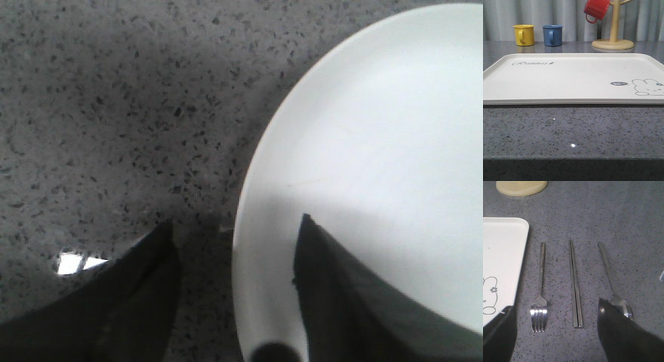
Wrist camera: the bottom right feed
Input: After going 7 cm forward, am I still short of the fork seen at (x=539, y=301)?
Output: yes
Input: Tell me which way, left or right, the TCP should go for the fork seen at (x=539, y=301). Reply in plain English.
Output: Hmm, left.
